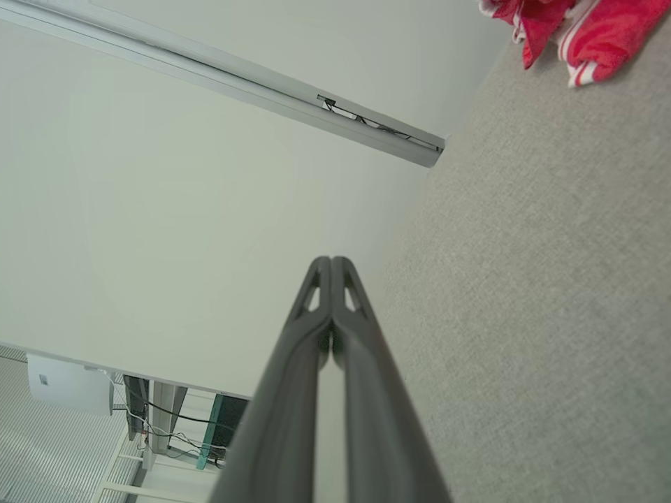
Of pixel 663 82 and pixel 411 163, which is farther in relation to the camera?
pixel 411 163

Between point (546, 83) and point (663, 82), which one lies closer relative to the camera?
point (663, 82)

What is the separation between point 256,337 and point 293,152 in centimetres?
59.7

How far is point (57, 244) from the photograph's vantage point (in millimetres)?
820

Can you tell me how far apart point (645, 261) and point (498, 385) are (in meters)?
0.100

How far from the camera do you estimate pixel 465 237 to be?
272mm

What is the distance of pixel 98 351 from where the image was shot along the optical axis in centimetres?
107.2

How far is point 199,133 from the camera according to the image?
0.661m

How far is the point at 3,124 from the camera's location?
0.645 metres

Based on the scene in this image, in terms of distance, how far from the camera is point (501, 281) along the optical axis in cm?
21.7

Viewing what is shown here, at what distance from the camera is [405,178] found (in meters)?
0.716

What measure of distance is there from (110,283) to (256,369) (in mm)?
506

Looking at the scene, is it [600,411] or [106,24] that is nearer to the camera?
[600,411]

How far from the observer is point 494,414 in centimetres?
19.3

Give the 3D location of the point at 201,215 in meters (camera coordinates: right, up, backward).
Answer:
(-0.303, 0.082, -0.774)

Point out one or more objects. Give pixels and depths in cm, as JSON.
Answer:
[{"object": "garment", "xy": [579, 32], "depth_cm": 19.0}]

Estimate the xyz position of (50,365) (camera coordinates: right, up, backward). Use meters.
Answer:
(-0.997, -0.401, -1.170)

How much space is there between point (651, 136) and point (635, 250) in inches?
2.16
